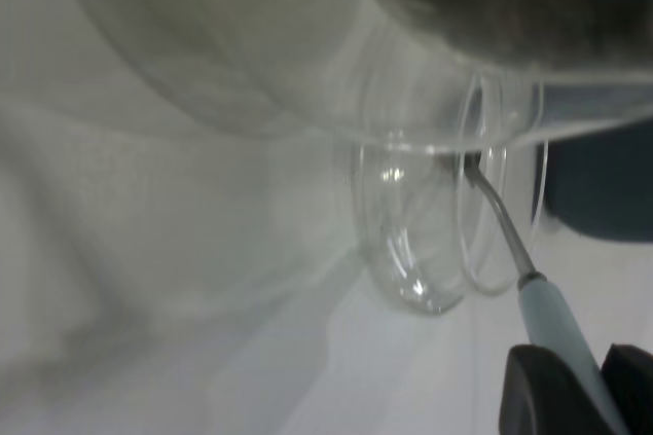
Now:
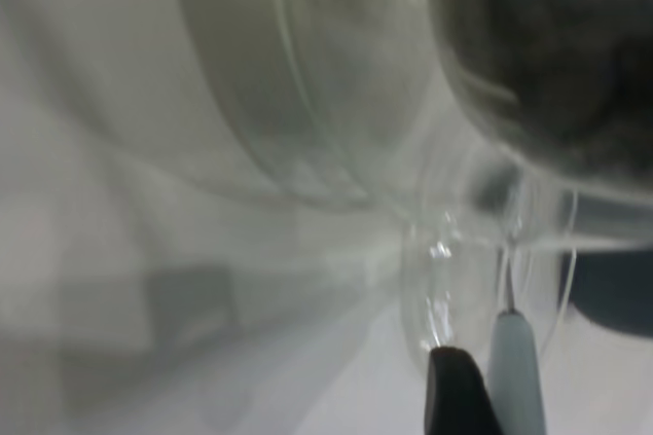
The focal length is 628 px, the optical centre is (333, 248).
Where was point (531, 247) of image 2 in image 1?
[502, 163]
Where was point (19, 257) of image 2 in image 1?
out of view
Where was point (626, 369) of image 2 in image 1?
[622, 279]
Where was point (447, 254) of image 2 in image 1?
[406, 179]
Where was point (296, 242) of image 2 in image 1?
[219, 179]
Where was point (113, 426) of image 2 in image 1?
[21, 398]
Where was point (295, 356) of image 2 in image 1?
[237, 302]
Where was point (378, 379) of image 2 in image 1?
[341, 317]
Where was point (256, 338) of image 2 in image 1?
[186, 288]
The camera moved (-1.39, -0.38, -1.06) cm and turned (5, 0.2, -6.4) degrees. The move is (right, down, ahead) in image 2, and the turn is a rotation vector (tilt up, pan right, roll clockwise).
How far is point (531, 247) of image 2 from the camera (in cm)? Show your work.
Match in image 1: (502, 163)
Lens distortion: small
Without the rotation = (502, 163) rotated by (-5, -0.2, 6.4) degrees = (504, 237)
Disparity in x = 504 − 531 = -27 px
Pixels from centre = 504 − 333 = 171 px
Depth = (focal length × move right − pixels from centre × move ahead) / disparity = (628 × (-1.39) − 171 × (-1.06)) / (-27) = (-872.92 − (-181.26)) / (-27) = -691.66 / (-27) = 25.6 cm
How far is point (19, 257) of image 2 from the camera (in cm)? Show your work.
Match in image 1: out of view, so can't triangulate
Estimated depth ≈ 8.7 cm
